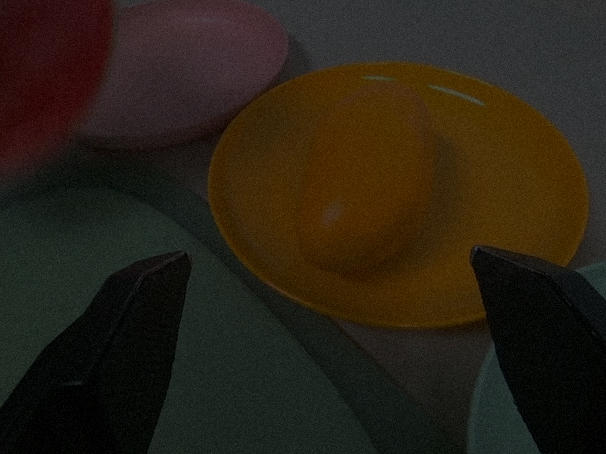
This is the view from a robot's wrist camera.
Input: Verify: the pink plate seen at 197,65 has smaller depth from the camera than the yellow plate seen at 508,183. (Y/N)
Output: N.
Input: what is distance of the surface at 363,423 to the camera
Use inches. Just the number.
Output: 6.4
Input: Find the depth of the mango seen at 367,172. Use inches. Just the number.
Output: 7.1
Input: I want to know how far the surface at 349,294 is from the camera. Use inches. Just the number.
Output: 7.7
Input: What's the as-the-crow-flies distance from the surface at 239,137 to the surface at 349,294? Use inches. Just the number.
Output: 4.7
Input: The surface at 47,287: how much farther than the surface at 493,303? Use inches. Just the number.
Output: 4.6
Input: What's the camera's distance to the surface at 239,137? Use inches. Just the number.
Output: 9.9
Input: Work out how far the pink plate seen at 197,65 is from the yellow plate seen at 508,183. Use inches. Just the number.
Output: 9.7
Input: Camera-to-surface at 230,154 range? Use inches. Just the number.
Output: 9.6
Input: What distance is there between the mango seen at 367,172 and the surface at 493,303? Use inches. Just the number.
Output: 3.8
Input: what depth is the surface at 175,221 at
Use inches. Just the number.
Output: 9.1
